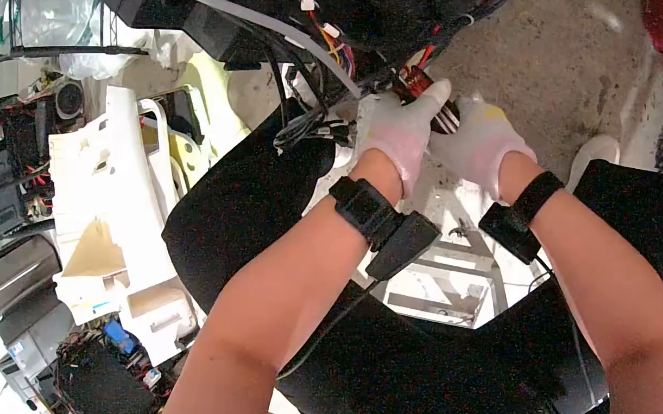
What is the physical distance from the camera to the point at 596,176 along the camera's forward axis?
1.647 feet

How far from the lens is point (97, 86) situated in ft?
3.19

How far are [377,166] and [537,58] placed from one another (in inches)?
21.29

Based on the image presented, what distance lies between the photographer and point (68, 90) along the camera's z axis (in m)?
0.96

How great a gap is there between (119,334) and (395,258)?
4.583ft

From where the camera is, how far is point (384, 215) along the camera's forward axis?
0.914ft

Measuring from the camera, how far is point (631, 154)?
0.52m

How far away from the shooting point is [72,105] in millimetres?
1009

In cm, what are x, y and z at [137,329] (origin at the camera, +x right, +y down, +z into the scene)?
(-37.7, 23.3, 53.7)

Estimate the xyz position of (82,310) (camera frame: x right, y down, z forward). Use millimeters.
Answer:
(-760, 307, 771)

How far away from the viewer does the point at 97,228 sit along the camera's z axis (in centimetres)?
79.9

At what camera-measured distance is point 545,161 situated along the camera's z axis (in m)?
0.62

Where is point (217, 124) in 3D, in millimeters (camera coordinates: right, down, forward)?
(-318, -224, 872)

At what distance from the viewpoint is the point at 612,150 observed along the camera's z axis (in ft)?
1.69
